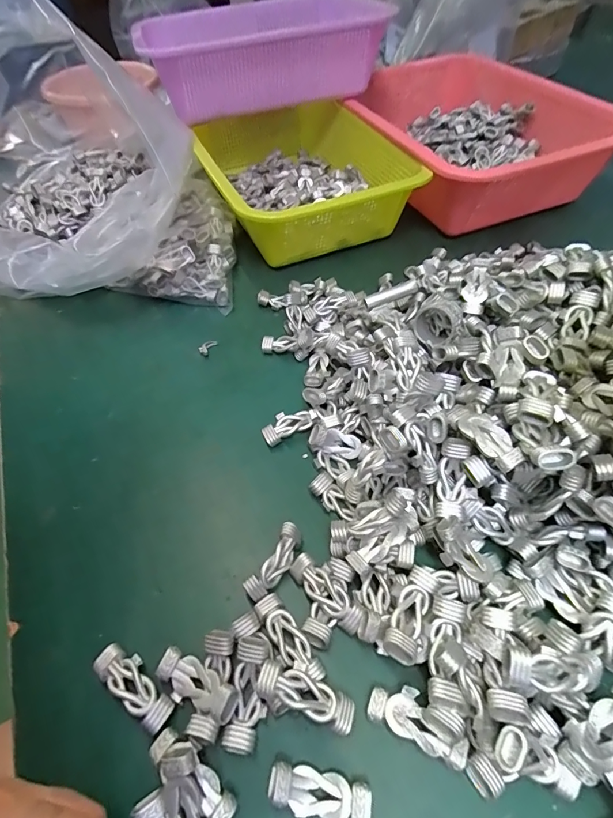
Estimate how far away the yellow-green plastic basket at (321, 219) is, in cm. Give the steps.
Edges: (238, 222), (429, 170)
Physical size: about 21.7 cm
Apparent size = sqrt((429 - 238)^2 + (222 - 170)^2) = 198 px
Focal length: about 430 px
Depth = focal length * physical size / apparent size = 430 * 21.7 / 198 = 47.1 cm
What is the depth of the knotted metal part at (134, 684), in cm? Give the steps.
Edges: (103, 650), (166, 721)
Physical size: about 4.6 cm
Apparent size = sqrt((166 - 103)^2 + (721 - 650)^2) = 95 px
Depth = focal length * physical size / apparent size = 430 * 4.6 / 95 = 20.8 cm
